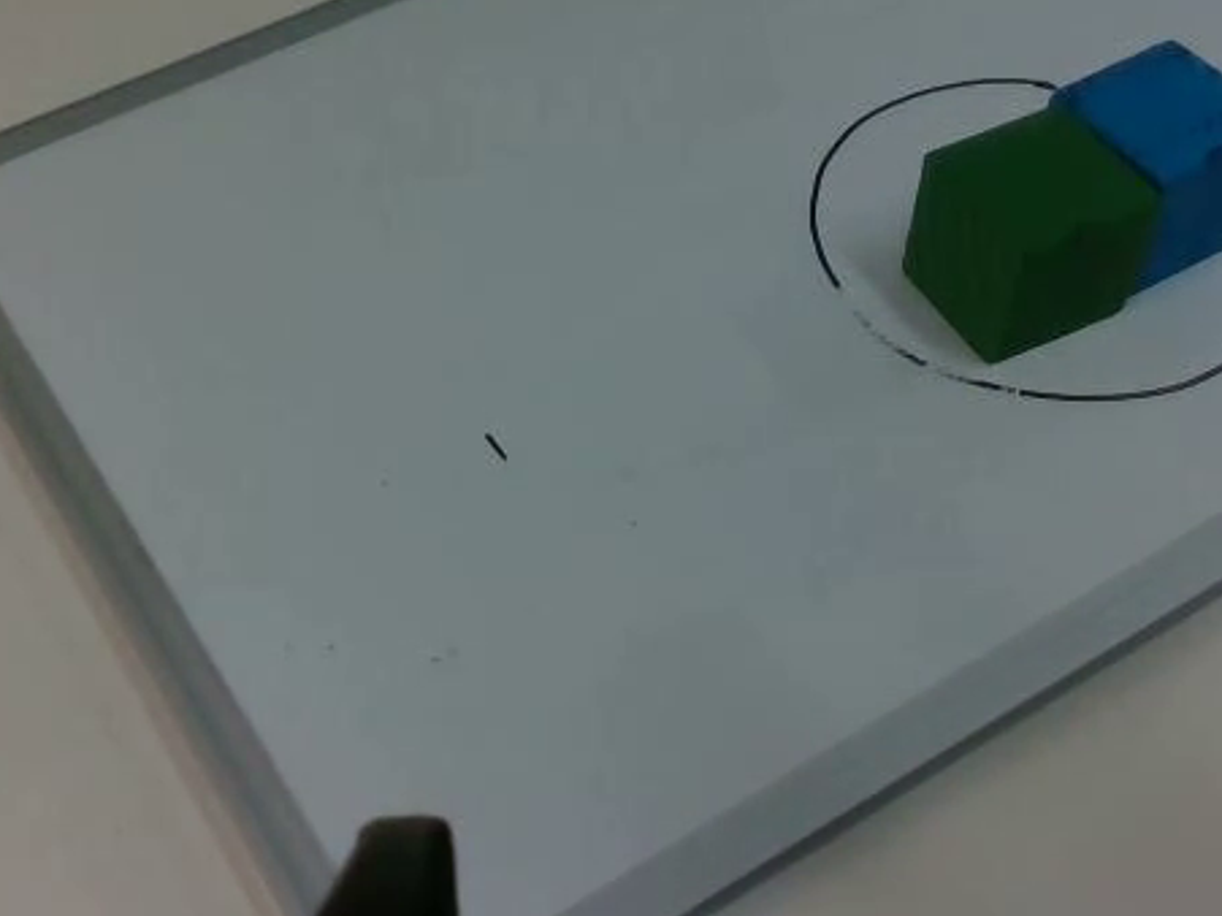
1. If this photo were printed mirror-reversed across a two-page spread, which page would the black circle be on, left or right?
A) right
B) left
B
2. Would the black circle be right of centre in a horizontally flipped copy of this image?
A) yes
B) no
B
